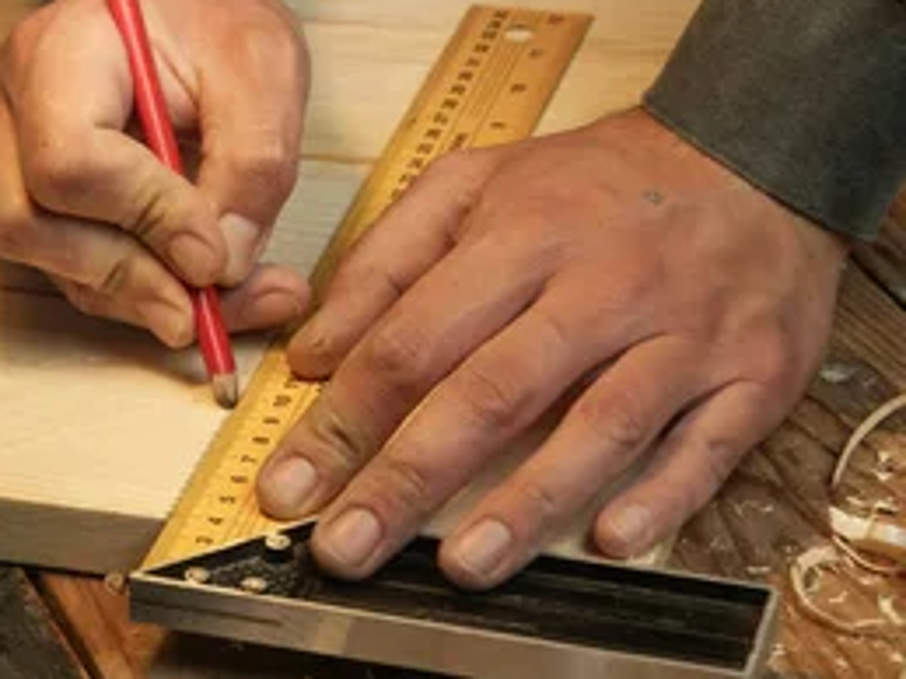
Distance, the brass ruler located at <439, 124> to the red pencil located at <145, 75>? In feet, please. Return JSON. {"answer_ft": 0.5}
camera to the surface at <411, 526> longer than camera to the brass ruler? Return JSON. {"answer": false}
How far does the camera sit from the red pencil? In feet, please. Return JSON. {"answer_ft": 4.4}
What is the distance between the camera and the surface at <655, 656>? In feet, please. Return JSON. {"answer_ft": 3.9}
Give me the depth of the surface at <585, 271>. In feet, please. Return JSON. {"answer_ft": 4.2}
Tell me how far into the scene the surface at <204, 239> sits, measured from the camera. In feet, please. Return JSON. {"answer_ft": 4.3}
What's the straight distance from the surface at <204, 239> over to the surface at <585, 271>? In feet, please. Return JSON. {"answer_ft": 0.4}
